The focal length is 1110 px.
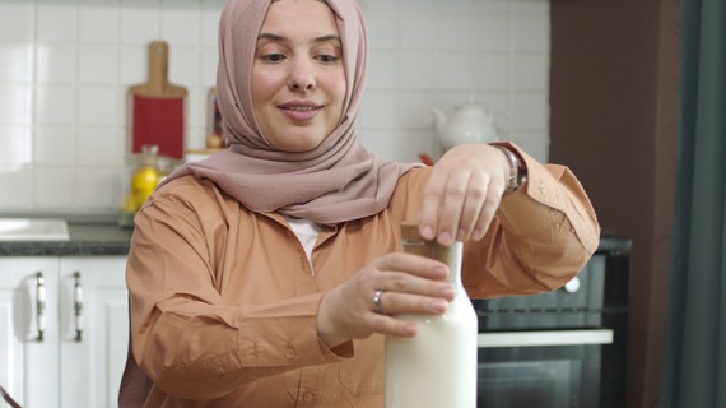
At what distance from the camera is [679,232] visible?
8.78ft

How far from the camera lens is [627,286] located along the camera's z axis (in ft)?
9.15

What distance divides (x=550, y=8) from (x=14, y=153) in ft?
5.41

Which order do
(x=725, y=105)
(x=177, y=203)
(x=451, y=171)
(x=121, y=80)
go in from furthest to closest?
(x=121, y=80)
(x=725, y=105)
(x=177, y=203)
(x=451, y=171)

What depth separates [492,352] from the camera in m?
2.71

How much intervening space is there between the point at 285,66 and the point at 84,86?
1610mm

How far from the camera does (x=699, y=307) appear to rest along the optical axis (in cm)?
256

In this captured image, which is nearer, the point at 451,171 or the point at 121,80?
the point at 451,171

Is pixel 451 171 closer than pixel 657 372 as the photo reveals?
Yes

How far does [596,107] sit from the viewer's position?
3148 mm

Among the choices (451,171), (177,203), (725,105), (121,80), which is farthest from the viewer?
(121,80)

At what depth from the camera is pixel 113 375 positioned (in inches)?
99.6

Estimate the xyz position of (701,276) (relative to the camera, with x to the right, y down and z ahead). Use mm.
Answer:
(778, 166, 2570)

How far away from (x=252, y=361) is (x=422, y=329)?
0.26 m

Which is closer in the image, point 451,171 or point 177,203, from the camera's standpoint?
point 451,171

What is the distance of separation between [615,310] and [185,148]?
4.14 ft

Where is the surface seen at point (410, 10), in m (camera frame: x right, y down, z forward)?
(0.14, -0.58, 3.32)

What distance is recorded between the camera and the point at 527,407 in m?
2.75

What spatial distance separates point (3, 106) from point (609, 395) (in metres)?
1.80

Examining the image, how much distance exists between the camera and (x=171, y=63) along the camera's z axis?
10.3ft

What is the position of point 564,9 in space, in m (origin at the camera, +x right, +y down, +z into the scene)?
(0.60, -0.58, 3.35)

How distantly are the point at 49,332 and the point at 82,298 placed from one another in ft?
0.35

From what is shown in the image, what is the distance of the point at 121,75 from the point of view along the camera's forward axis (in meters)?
3.10
